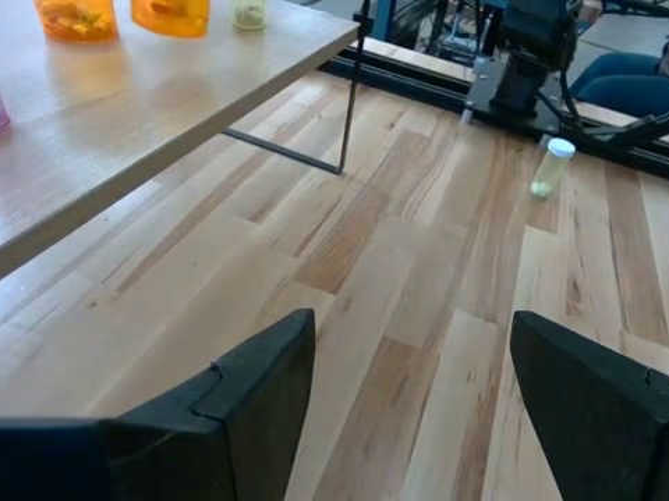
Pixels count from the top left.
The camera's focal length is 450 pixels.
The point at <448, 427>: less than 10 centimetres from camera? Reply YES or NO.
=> NO
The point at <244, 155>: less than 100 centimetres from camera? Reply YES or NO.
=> YES
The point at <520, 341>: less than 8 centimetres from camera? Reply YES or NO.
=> NO
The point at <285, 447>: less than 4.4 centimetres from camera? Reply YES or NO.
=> NO
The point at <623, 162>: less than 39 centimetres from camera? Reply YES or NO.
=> NO
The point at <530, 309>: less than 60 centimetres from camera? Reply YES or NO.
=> YES
